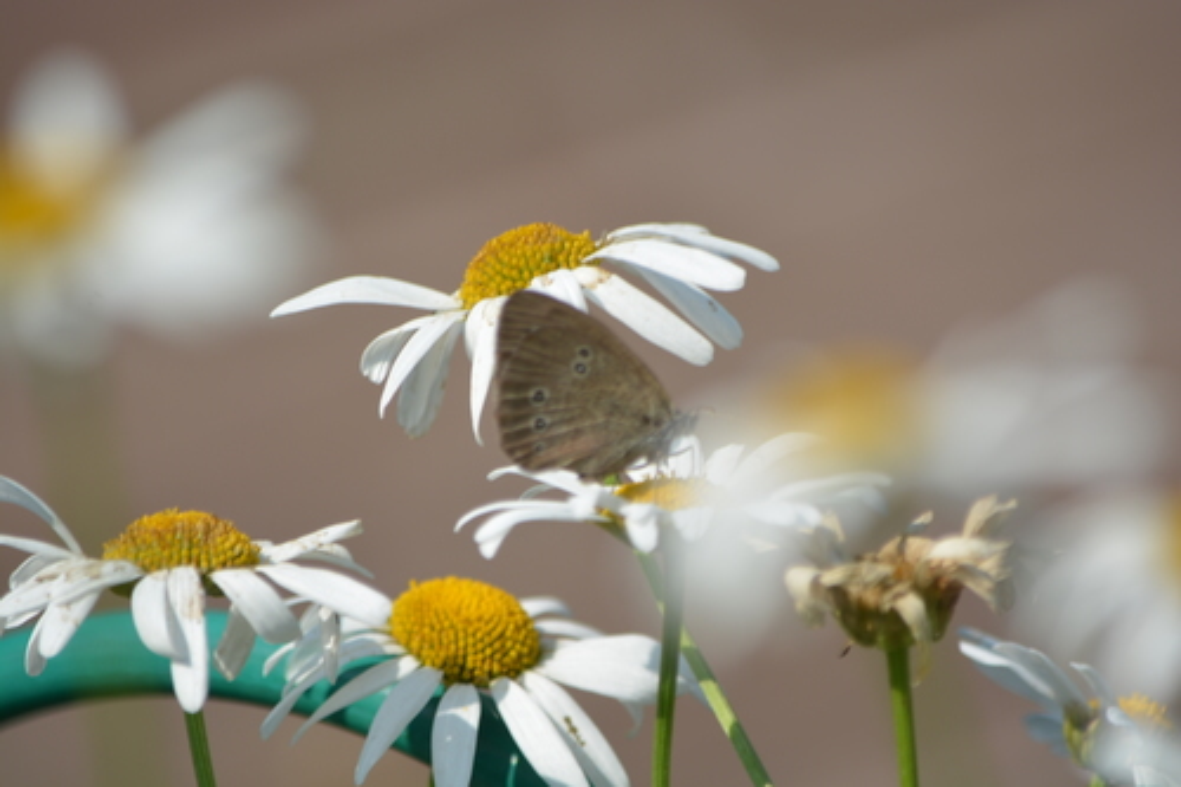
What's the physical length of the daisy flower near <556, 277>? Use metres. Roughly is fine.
It comes to about 0.05 m.
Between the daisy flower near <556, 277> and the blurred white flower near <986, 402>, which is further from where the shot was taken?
That would be the daisy flower.
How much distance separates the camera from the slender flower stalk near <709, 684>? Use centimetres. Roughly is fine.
Its depth is about 20 cm.
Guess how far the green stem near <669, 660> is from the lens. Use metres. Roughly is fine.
0.19 m from the camera.
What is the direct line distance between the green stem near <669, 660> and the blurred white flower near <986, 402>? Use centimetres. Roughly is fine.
Somewhere around 4 cm.
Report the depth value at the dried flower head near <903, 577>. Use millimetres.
Looks like 198 mm.
